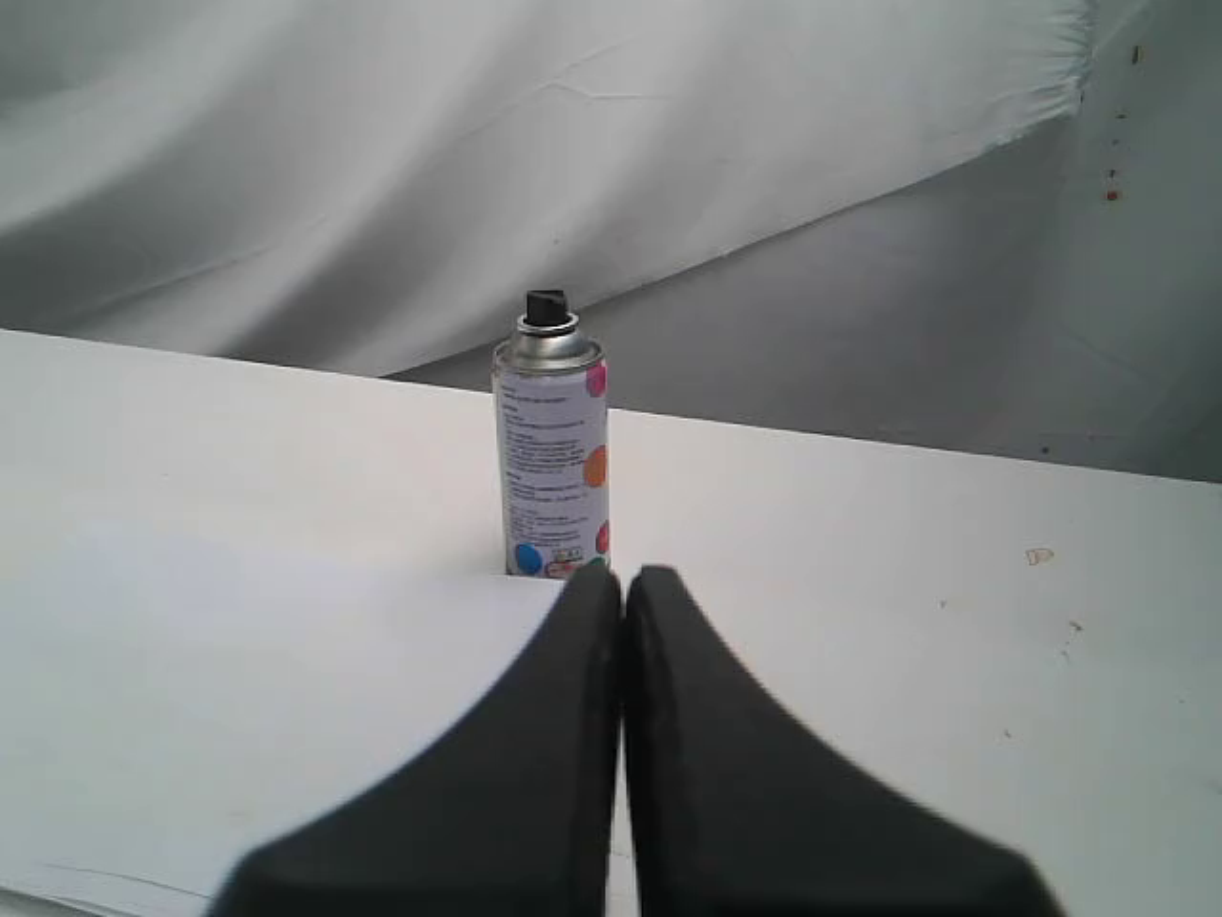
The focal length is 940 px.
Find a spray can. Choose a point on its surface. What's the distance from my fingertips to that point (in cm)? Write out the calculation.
Where the fingertips would meet: at (621, 686), depth ≈ 12.0 cm
Spray can: at (548, 371), depth ≈ 46.4 cm
Ahead = object depth - fingertip depth = 46.4 - 12.0 = 34.4 cm
Right of the fingertips ≈ -3.1 cm
Down from the fingertips ≈ -5.9 cm
Total distance = sqrt(ahead^2 + right^2 + down^2) = sqrt(34.4^2 + (-3.1)^2 + (-5.9)^2) = 35.0 cm
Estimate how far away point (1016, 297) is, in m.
0.902
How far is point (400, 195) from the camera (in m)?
1.016
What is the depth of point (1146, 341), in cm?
87.8
